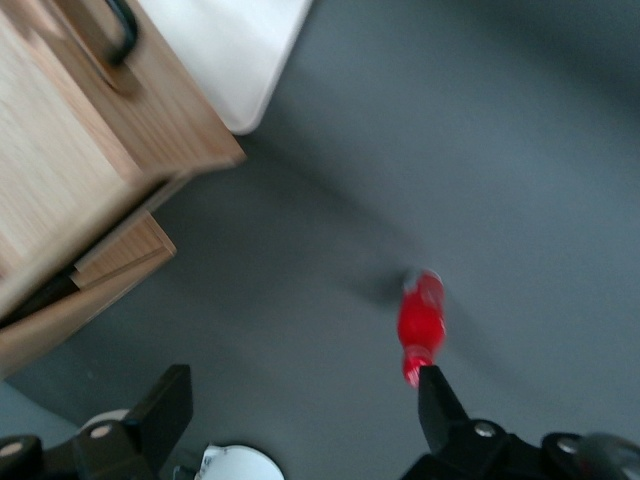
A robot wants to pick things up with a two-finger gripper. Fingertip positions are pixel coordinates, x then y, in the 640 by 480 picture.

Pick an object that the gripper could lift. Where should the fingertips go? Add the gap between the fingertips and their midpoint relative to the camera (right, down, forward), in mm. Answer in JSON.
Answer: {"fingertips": [[391, 369], [446, 336]], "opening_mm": 69, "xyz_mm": [92, 112, 381]}

